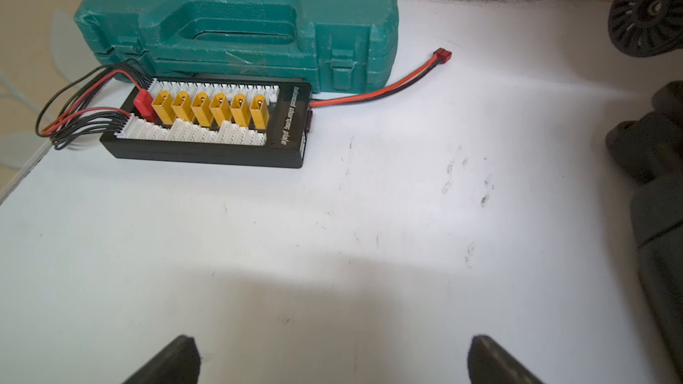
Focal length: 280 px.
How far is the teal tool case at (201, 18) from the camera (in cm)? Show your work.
Actual span ≈ 23.6 cm
Opposite edges: (74, 18), (398, 18)
Apparent span = 398 − 74 = 324 px
Distance = focal length × actual span ÷ apparent span = 280 × 23.6 ÷ 324 = 20.4 cm
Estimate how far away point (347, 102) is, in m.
0.22
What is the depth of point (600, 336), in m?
0.14
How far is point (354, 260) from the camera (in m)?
0.16
